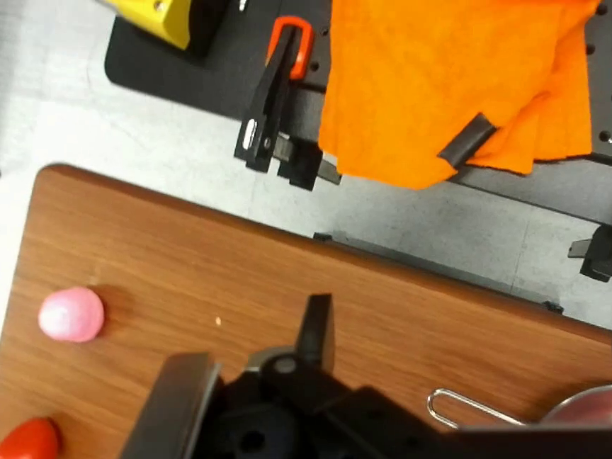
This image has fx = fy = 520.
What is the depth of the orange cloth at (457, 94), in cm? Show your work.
True size ≈ 17.0 cm
Opposite edges: (326, 94), (587, 94)
Size in pixels = 587 - 326 = 261 px
Distance = focal length * true size / size in pixels = 520 * 17.0 / 261 = 33.9 cm
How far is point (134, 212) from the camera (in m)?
0.41
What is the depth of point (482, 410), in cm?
34.2
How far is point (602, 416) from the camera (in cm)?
34.7
